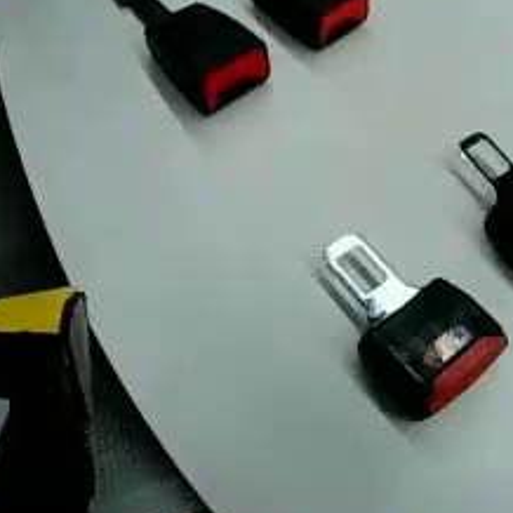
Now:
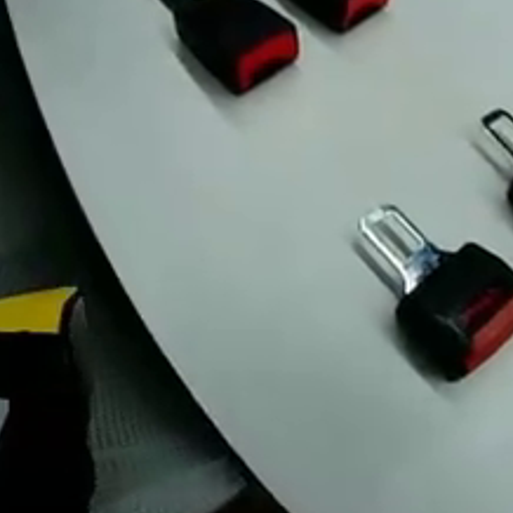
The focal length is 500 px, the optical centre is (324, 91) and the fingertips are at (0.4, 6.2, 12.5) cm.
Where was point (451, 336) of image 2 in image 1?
[415, 377]
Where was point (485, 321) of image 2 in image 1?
[452, 361]
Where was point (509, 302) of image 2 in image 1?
[478, 342]
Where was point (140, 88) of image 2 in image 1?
[112, 105]
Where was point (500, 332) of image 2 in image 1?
[467, 373]
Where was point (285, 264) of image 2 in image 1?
[248, 294]
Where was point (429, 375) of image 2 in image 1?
[393, 415]
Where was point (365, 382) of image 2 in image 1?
[327, 420]
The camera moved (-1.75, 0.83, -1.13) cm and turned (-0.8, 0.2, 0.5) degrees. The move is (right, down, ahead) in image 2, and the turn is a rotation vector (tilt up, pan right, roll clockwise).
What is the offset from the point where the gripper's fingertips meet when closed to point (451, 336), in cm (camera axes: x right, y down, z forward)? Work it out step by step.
Same point in image 1: (415, 377)
Lens distortion: too large to triangulate
Depth ≈ 18.8 cm
Right of the camera ≈ 5.3 cm
Down from the camera ≈ 10.4 cm
Offset = (right, down, depth) − fingertips = (5.3, 10.4, 18.8) − (0.4, 6.2, 12.5) = (4.9, 4.2, 6.3) cm
Between the fingers? no
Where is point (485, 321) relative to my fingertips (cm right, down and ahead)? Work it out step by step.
Same point in image 1: (452, 361)
Lens distortion: too large to triangulate
Depth ≈ 19.2 cm
Right of the camera ≈ 7.0 cm
Down from the camera ≈ 9.9 cm
Offset = (right, down, depth) − fingertips = (7.0, 9.9, 19.2) − (0.4, 6.2, 12.5) = (6.6, 3.7, 6.7) cm
Between the fingers? no
